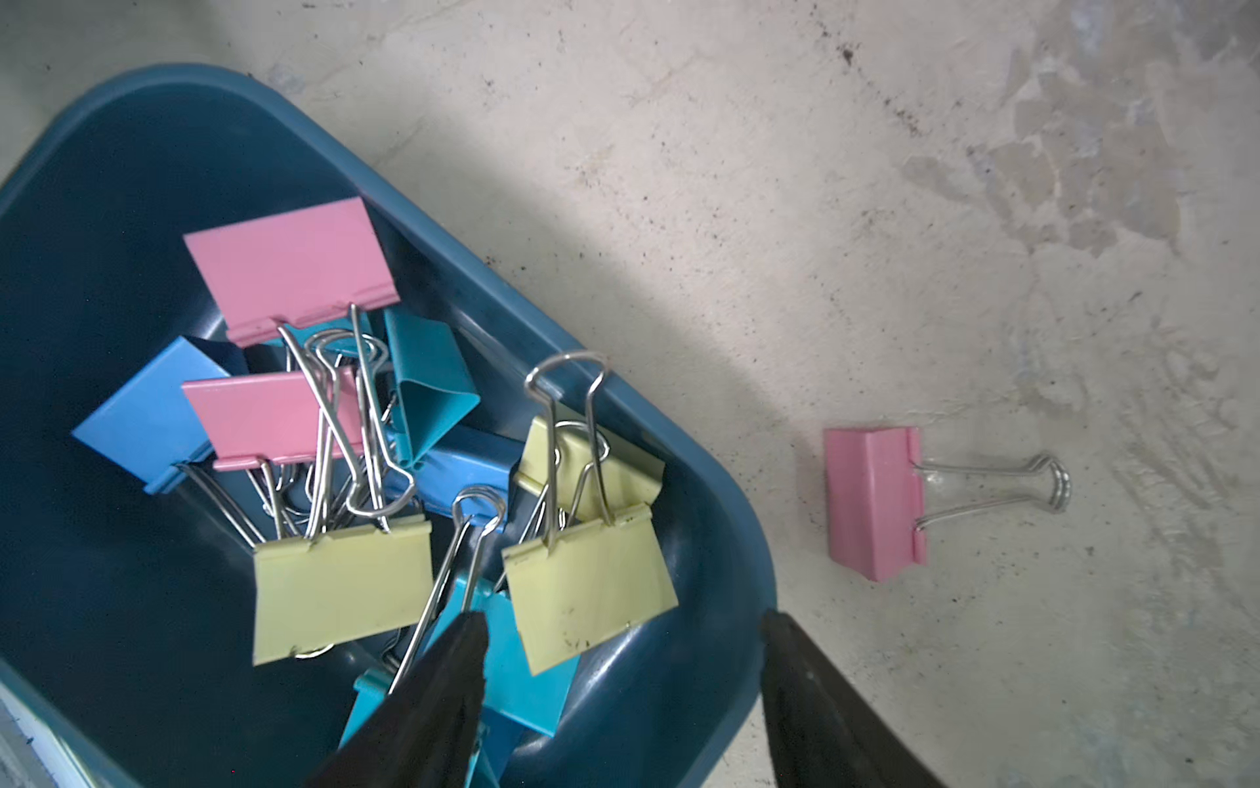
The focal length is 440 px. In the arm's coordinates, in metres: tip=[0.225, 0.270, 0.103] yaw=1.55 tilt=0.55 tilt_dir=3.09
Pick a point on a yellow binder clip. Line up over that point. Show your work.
Yellow binder clip: at (588, 578)
Going straight down, the gripper lands at: (621, 567)
Error right in the picture ~ -0.012 m
Error up in the picture ~ -0.003 m
Picture right, in the arm's axes = (cos(yaw), sin(yaw)) = (cos(1.55), sin(1.55)) = (0.021, 1.000)
Picture up, in the arm's axes = (-sin(yaw), cos(yaw)) = (-1.000, 0.021)
Move = error right * picture right + error up * picture up = -0.012 * (0.021, 1.000) + (-0.003) * (-1.000, 0.021) = (0.003, -0.012) m
Goal = tip + move = (0.225, 0.270) + (0.003, -0.012) = (0.228, 0.258) m
Length of the move = sqrt(0.003**2 + (-0.012)**2) = 0.012 m
Already lined up (within 0.02 m)? 0.012 < 0.02, so yes
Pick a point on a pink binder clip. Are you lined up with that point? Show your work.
Pink binder clip: at (877, 521)
Going straight down, the gripper lands at: (621, 567)
Error right in the picture ~ 0.093 m
Error up in the picture ~ 0.013 m
Picture right, in the arm's axes = (cos(yaw), sin(yaw)) = (cos(1.55), sin(1.55)) = (0.021, 1.000)
Picture up, in the arm's axes = (-sin(yaw), cos(yaw)) = (-1.000, 0.021)
Move = error right * picture right + error up * picture up = 0.093 * (0.021, 1.000) + 0.013 * (-1.000, 0.021) = (-0.011, 0.093) m
Goal = tip + move = (0.225, 0.270) + (-0.011, 0.093) = (0.214, 0.363) m
Length of the move = sqrt((-0.011)**2 + 0.093**2) = 0.094 m
Lined up (within 0.02 m)? 0.094 >= 0.02, so no
